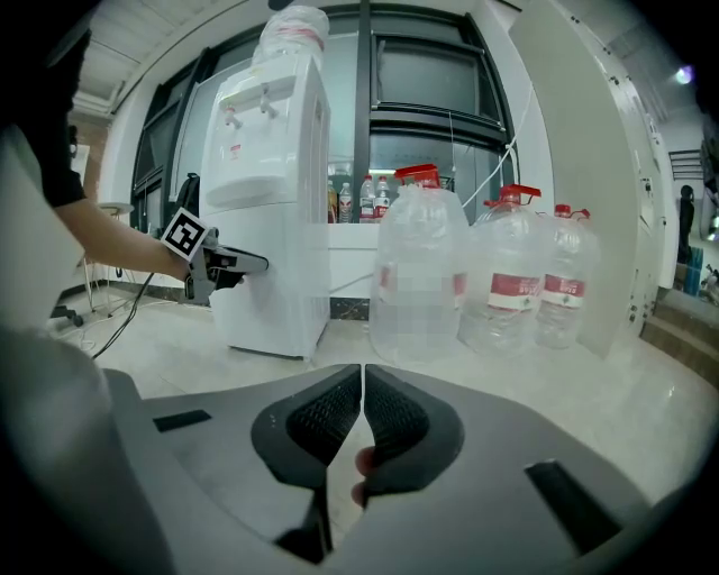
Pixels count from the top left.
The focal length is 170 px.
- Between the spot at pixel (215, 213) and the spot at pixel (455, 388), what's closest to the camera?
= spot at pixel (455, 388)
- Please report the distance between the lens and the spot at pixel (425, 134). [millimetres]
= 795
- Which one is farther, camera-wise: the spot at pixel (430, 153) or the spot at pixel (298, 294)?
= spot at pixel (430, 153)
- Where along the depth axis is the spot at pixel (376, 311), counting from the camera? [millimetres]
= 481
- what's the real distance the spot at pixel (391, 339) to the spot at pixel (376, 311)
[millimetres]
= 92
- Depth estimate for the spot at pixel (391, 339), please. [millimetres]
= 427
